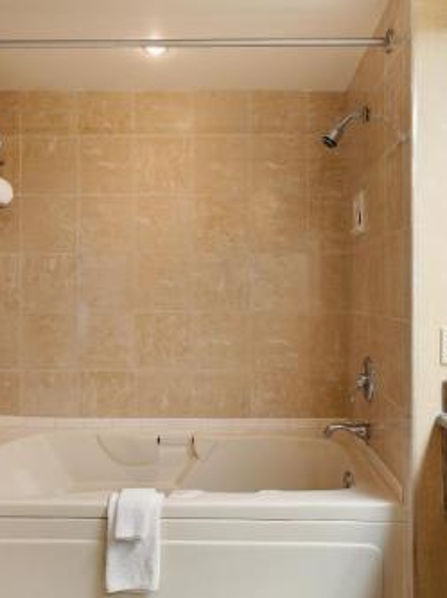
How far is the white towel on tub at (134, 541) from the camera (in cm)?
168.6
